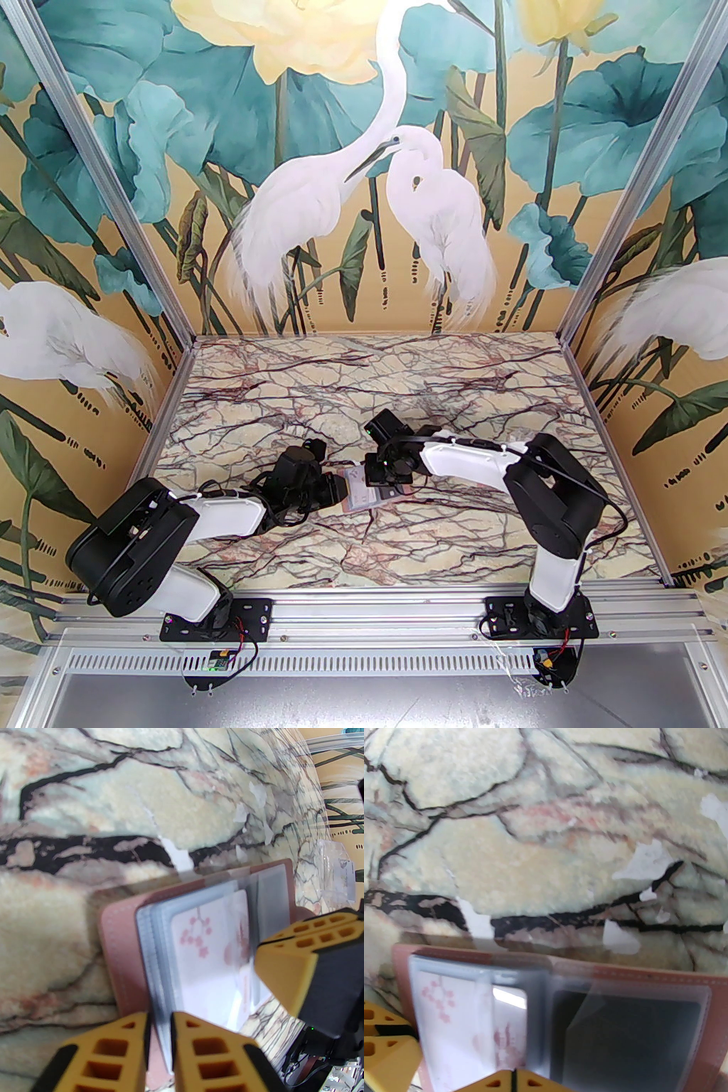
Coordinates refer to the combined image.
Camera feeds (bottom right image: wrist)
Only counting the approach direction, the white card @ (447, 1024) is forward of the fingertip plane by 23 mm.
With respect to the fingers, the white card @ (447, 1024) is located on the left.
